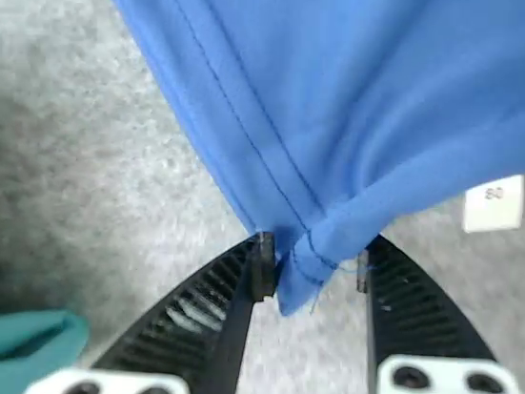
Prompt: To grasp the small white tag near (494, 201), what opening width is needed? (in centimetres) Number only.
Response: 1.8

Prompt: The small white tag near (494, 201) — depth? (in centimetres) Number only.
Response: 13.1

